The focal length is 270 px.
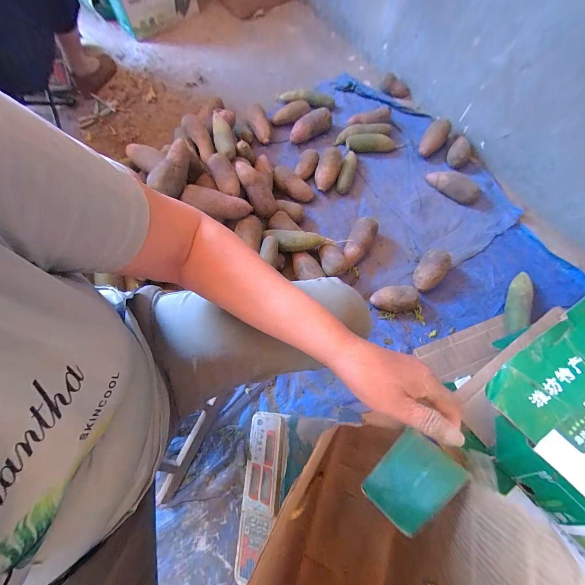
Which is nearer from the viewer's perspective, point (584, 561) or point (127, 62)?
point (584, 561)

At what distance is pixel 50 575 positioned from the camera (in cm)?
24.2

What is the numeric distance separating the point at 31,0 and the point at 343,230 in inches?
41.88

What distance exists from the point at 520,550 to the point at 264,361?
0.823 ft

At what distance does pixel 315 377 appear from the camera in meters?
0.73

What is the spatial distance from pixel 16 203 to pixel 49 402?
0.13m

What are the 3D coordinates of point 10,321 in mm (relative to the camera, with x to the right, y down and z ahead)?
(-163, 17, 154)

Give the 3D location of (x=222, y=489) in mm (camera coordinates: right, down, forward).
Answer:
(-163, 458, 617)

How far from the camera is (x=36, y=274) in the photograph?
6.37 inches

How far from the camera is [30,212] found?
0.15m

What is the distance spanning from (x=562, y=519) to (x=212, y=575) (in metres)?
0.65

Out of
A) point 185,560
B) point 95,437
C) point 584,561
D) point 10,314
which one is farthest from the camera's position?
point 185,560

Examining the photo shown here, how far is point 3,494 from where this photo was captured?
170 mm

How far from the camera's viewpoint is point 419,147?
37.57 inches

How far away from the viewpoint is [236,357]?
0.32 metres

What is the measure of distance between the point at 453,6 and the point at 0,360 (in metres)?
1.29

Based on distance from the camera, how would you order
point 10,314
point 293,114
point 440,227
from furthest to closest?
point 293,114
point 440,227
point 10,314

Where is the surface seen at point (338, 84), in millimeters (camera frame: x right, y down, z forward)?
(177, -808, 1032)

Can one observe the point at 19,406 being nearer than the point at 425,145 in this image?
Yes

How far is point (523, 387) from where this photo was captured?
0.39m

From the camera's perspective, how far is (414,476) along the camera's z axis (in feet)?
0.88

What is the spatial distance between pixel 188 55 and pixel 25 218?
49.80 inches

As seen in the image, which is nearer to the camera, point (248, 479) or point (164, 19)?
point (248, 479)
